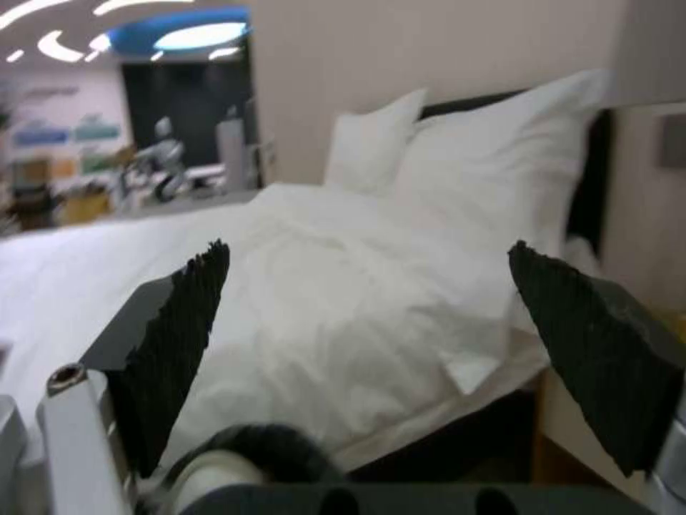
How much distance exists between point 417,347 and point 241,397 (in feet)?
1.03

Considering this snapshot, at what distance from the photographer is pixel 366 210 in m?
1.04

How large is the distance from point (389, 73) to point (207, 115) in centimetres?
333.9

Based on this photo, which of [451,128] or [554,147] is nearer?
[554,147]

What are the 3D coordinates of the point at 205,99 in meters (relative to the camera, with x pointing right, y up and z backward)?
(-1.736, 1.491, -4.385)

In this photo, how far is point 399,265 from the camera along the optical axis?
74.7cm

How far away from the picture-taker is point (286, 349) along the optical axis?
1.855 ft

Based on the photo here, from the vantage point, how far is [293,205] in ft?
4.36

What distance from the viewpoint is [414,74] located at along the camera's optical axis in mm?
1581

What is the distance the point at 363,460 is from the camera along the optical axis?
630 millimetres

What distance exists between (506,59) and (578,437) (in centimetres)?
91.3

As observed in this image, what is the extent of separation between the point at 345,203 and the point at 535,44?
69.6 cm

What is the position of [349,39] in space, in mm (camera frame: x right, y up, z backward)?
(34, 955, -2036)

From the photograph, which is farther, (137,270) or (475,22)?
(475,22)

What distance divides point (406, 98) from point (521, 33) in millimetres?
495

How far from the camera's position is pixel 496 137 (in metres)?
0.98

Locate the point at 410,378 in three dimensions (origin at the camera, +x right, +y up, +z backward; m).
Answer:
(0.123, -0.166, -0.638)

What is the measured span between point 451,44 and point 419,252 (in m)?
0.93

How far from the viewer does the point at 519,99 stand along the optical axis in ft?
3.27

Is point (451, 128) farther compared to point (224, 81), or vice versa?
point (224, 81)

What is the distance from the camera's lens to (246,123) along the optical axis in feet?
14.23

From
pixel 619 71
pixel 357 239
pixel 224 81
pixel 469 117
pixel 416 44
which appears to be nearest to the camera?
pixel 619 71

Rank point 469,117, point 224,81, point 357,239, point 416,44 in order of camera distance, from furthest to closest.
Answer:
point 224,81, point 416,44, point 469,117, point 357,239
